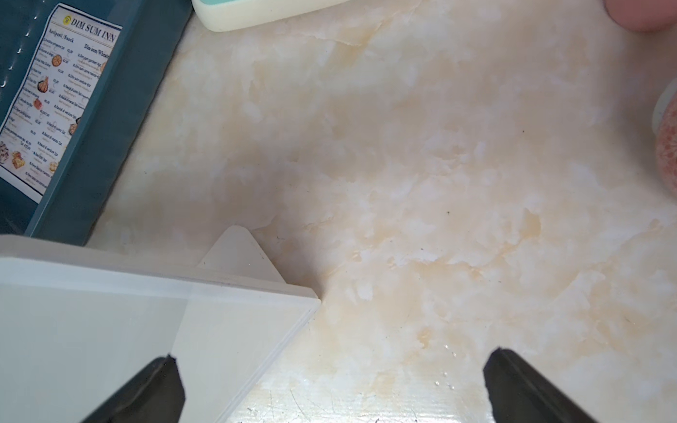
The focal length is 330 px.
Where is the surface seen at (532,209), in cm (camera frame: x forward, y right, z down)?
(25.7, 15.1, -0.3)

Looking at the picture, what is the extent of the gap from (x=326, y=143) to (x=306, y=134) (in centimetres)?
2.2

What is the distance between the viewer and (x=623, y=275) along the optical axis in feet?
0.786

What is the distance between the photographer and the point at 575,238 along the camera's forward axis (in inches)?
9.78

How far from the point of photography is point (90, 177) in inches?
12.21

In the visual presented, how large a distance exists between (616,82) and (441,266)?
190mm

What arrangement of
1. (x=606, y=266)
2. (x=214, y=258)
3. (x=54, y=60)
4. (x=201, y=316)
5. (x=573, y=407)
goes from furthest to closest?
(x=54, y=60) > (x=214, y=258) > (x=606, y=266) > (x=201, y=316) > (x=573, y=407)

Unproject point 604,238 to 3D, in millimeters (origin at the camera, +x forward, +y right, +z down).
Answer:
(244, 196, 18)

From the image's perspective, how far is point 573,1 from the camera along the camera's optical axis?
261mm

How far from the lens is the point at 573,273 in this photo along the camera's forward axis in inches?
9.71

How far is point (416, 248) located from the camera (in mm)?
274

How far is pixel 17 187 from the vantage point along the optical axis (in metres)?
0.378

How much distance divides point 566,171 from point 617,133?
0.045m

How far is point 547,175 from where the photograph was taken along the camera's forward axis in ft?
0.840

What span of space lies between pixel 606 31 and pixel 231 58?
0.336 m

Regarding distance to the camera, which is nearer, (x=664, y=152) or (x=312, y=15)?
(x=664, y=152)

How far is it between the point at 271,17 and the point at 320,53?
0.058 metres

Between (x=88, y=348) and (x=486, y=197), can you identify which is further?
(x=486, y=197)

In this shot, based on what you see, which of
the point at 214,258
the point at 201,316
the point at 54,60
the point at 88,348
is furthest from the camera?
the point at 54,60

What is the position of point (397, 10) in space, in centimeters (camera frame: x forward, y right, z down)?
(29.5, 5.6, -17.6)

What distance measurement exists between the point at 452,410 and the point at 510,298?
90 millimetres

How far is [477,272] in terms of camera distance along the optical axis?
0.262m

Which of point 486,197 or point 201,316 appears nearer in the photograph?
point 201,316
